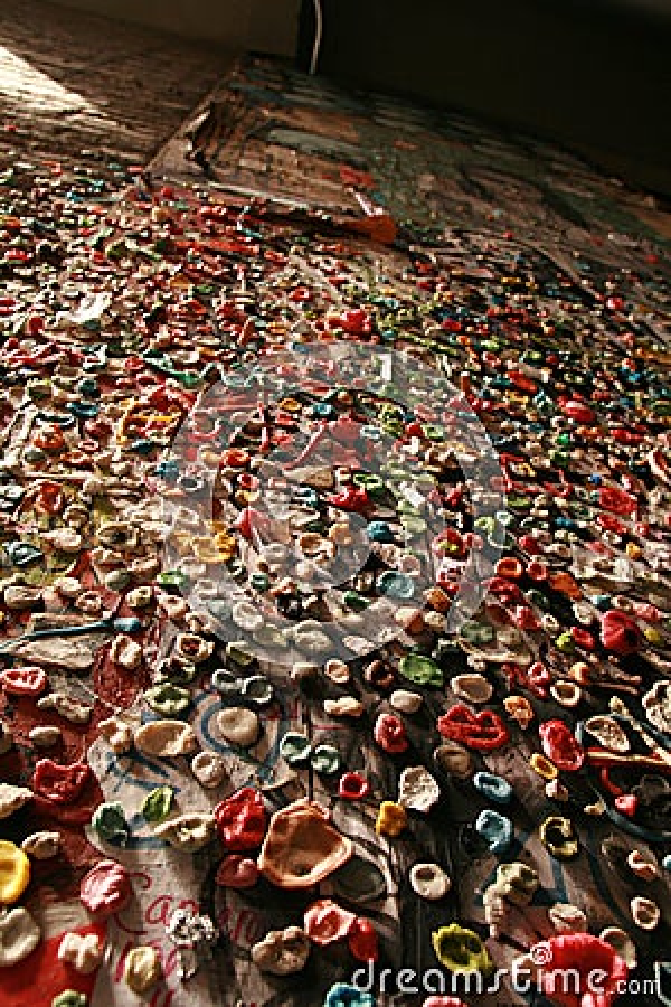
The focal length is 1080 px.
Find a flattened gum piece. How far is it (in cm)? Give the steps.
Pixel: (303, 846)
Edge pixels: (267, 878), (329, 822)
Apparent size = sqrt((329 - 267)^2 + (878 - 822)^2) = 84 px
Real size ≈ 3.7 cm
Distance from the camera = focal length * real size / apparent size = 1080 * 3.7 / 84 = 47.6 cm
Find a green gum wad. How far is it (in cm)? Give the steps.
Pixel: (461, 949)
Edge pixels: (432, 934), (490, 967)
Apparent size = sqrt((490 - 432)^2 + (967 - 934)^2) = 67 px
Real size ≈ 2.8 cm
Distance from the camera = focal length * real size / apparent size = 1080 * 2.8 / 67 = 45.1 cm
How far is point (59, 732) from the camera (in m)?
0.49
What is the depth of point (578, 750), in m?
0.56
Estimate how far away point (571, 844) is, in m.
0.51
